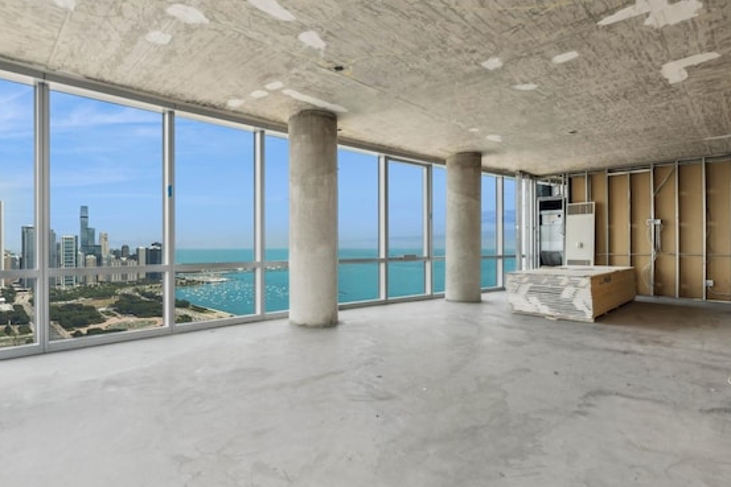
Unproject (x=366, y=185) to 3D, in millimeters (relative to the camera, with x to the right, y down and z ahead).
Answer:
(25, -1286, 8772)

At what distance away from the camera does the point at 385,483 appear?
2011 mm

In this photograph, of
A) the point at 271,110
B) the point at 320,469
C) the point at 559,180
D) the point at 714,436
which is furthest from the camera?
the point at 559,180

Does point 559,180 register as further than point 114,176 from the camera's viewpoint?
Yes

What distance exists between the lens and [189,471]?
6.95ft

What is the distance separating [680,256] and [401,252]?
22.4 ft

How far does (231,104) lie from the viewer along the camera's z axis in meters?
5.81

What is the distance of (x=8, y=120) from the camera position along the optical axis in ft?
15.2

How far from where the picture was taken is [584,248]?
10.9 metres

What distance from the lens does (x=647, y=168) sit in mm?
10028

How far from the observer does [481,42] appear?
4.02 meters

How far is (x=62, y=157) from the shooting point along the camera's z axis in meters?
4.74

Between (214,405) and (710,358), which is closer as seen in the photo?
(214,405)

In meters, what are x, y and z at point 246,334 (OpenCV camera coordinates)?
(-1.70, 1.31, 5.63)

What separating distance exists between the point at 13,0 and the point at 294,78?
2.59 m

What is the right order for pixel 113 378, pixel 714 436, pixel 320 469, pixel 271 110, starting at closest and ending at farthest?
pixel 320 469 → pixel 714 436 → pixel 113 378 → pixel 271 110

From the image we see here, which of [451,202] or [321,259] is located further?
[451,202]

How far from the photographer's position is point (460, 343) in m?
5.04

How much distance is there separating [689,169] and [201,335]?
11207 mm

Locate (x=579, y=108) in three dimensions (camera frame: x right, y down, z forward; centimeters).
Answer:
(322, -202, 598)

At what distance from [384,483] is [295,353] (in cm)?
274

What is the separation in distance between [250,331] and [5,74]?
4.25m

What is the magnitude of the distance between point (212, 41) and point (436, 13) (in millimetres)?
2237
